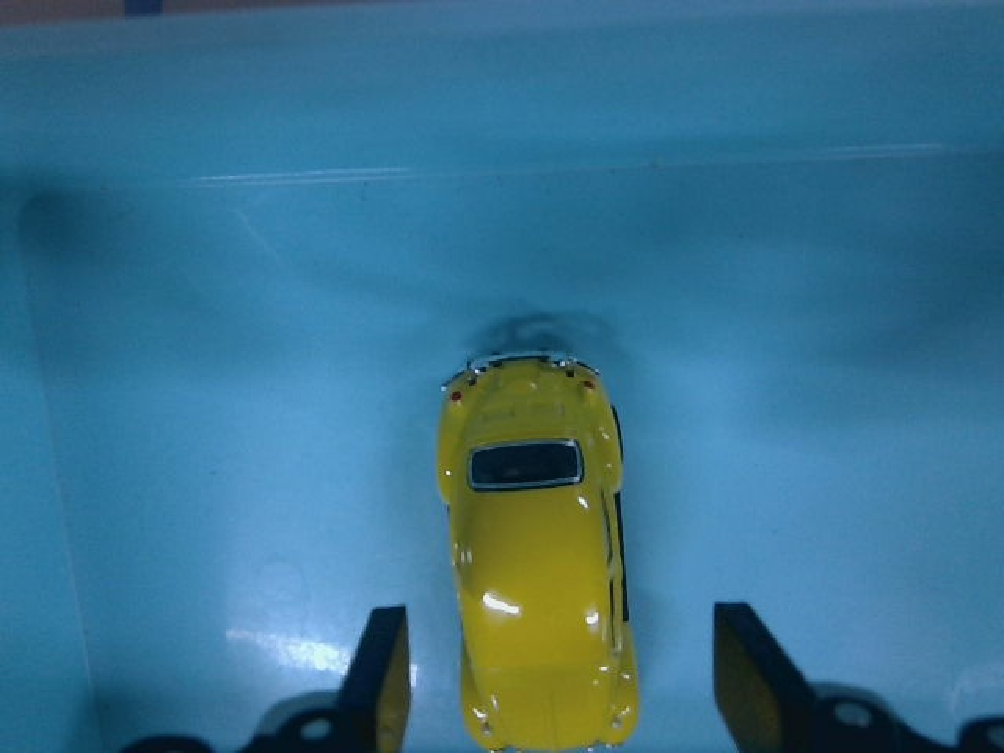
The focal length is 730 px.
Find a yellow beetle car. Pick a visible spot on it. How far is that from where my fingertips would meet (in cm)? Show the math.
Where the fingertips would meet: at (558, 639), depth ≈ 16.0 cm
Yellow beetle car: at (527, 461), depth ≈ 16.4 cm
Forward = object depth - fingertip depth = 16.4 - 16.0 = 0.4 cm
Right of the fingertips ≈ -0.7 cm
Down from the fingertips ≈ -3.8 cm
Total distance = √(forward² + right² + down²) = √(0.4² + (-0.7)² + (-3.8)²) = 3.9 cm
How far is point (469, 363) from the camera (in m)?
0.20
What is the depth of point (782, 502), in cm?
20.0
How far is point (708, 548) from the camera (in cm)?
20.4
